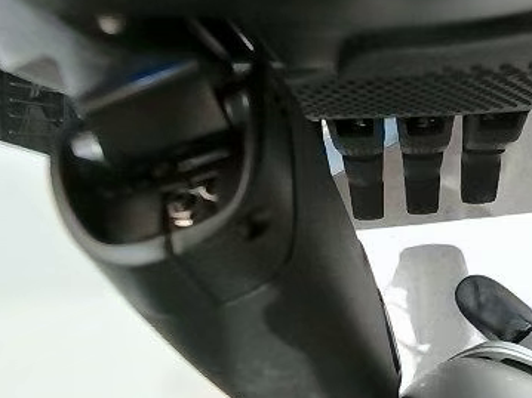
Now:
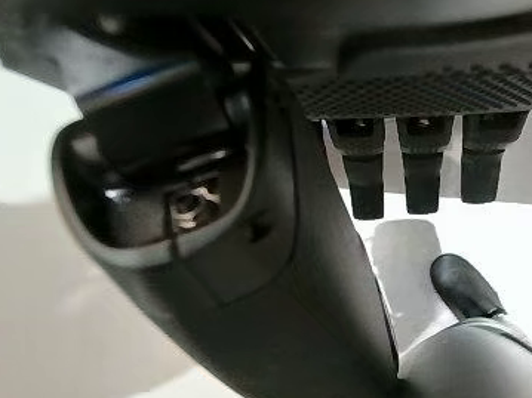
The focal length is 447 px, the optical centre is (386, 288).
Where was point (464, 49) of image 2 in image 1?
on the gripper
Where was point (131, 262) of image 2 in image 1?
on the gripper
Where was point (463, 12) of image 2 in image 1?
on the gripper
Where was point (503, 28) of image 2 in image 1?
on the gripper
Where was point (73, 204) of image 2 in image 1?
on the gripper
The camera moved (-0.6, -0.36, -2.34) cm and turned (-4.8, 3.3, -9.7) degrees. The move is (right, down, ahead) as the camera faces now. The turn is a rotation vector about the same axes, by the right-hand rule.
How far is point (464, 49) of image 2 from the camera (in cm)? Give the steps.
Same point in image 1: it moves with the camera, so can't triangulate
Depth: about 5.9 cm
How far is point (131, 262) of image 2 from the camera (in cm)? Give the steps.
Same point in image 1: it moves with the camera, so can't triangulate
Depth: about 5.0 cm
